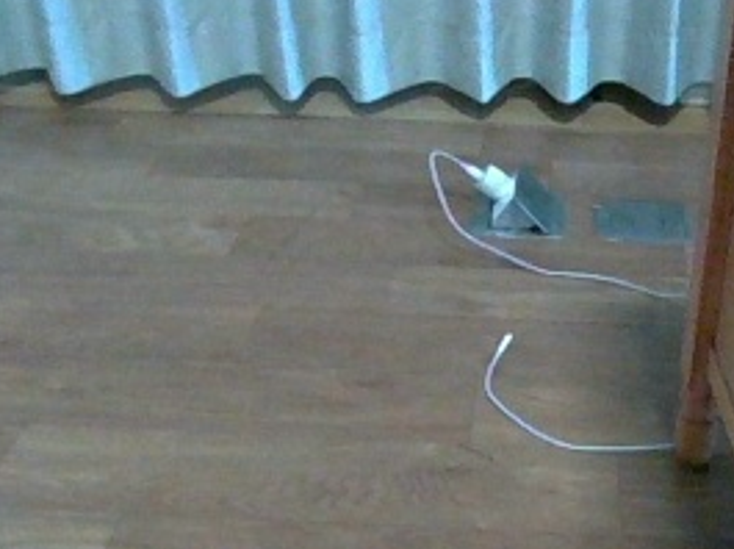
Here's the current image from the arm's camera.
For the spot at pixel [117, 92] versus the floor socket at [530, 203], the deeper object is the spot at pixel [117, 92].
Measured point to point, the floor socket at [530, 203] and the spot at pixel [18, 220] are 63 centimetres apart.
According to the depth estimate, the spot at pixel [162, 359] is 115 centimetres from the camera.
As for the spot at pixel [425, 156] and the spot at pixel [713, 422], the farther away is the spot at pixel [425, 156].
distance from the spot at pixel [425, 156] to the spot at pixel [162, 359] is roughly 58 centimetres
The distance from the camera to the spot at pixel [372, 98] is 171 centimetres.
